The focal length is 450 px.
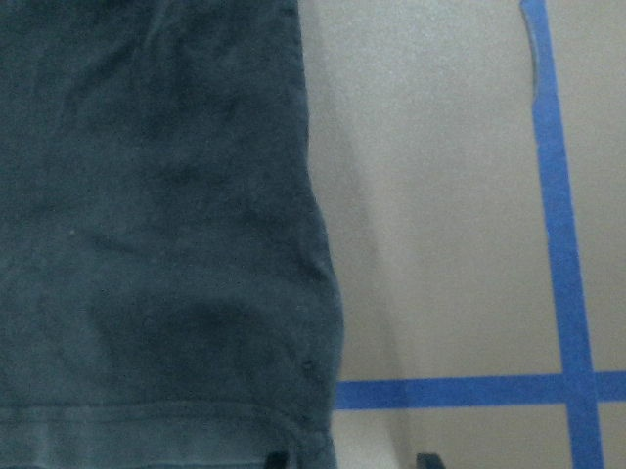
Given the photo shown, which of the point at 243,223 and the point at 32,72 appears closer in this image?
the point at 243,223

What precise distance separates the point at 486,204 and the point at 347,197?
5.0cm

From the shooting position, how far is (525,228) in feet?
0.524

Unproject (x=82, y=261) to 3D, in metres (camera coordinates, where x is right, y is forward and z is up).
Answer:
(-0.088, 0.171, -0.011)

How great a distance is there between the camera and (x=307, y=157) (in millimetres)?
172

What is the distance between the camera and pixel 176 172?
17.5cm

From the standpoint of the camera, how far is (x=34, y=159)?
0.604ft

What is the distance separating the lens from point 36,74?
0.621 ft

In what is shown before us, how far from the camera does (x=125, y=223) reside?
0.175 meters

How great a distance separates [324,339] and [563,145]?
0.109 metres

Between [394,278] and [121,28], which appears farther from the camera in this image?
[121,28]

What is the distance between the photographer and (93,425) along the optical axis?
0.164m

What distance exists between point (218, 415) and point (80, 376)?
0.054m

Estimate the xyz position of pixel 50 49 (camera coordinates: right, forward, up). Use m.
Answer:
(-0.111, 0.190, 0.078)

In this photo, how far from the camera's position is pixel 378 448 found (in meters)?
0.156

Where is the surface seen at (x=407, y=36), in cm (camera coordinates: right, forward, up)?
(3.6, 17.4, 7.6)

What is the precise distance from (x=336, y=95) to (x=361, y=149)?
0.077 ft

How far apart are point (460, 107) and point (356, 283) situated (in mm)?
76

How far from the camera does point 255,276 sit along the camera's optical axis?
160 millimetres

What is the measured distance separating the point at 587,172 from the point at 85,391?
197mm

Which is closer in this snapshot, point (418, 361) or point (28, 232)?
point (418, 361)
